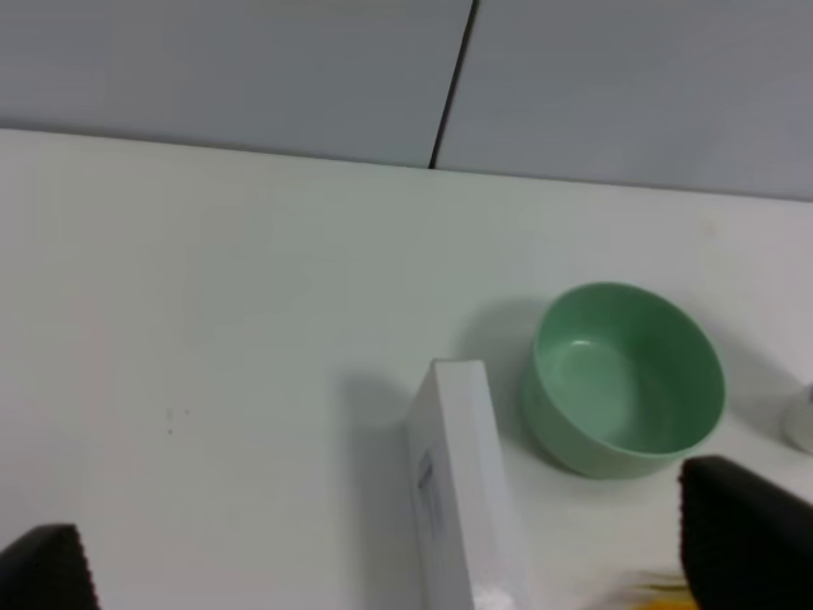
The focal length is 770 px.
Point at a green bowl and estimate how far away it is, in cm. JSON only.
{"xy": [625, 384], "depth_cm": 50.3}
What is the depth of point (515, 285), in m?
0.54
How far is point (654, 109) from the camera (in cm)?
57.7
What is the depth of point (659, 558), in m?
0.44
